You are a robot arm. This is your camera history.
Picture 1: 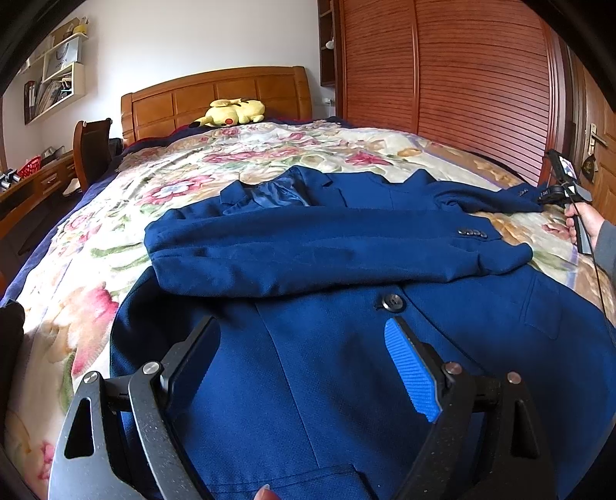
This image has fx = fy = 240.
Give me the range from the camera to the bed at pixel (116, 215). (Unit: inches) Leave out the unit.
16.3
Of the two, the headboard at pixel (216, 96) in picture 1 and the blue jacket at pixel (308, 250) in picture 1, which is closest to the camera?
blue jacket
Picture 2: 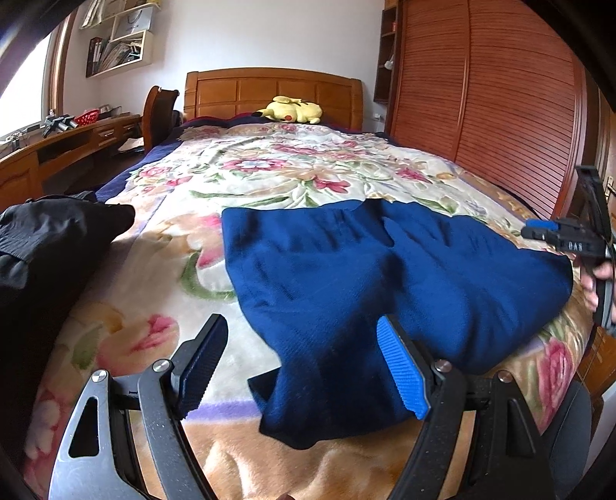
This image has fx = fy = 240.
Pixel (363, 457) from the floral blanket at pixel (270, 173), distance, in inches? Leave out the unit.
23.5
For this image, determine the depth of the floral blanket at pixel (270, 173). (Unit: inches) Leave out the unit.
22.9
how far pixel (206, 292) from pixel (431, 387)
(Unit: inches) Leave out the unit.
8.5
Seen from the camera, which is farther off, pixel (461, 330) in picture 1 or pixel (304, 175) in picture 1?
pixel (304, 175) in picture 1
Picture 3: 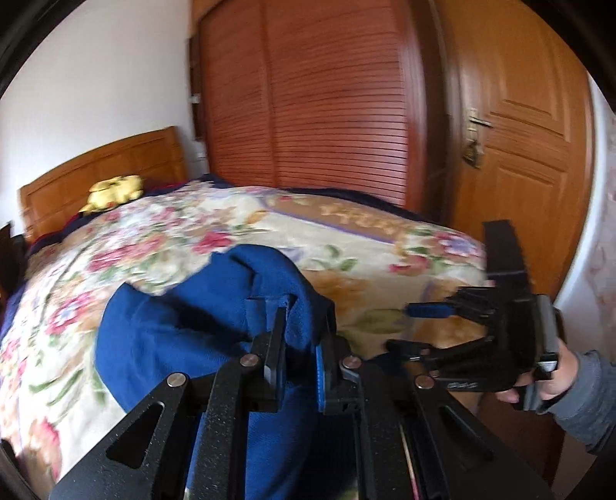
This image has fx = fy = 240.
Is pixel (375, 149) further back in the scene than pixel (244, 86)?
Nope
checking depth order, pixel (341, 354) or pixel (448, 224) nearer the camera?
pixel (341, 354)
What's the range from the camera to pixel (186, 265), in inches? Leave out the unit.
23.4
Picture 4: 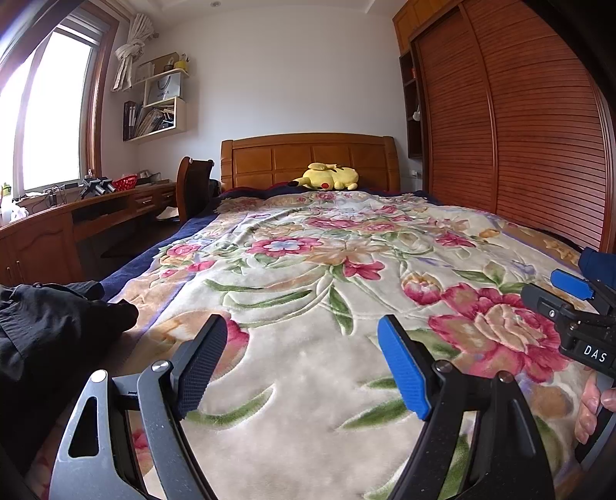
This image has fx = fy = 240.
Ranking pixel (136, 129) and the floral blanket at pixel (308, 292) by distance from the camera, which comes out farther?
pixel (136, 129)
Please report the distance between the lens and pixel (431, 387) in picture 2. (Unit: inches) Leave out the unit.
2.4
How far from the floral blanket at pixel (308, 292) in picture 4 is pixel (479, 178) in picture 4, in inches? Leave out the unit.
48.5
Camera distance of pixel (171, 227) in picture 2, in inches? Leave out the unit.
12.8
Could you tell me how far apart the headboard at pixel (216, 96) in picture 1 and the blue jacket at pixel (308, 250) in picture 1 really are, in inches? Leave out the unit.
66.8
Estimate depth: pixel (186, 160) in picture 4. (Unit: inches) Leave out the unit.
39.5
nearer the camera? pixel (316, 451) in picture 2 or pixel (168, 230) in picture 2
pixel (316, 451) in picture 2
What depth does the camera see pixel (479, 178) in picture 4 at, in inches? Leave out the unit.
38.8
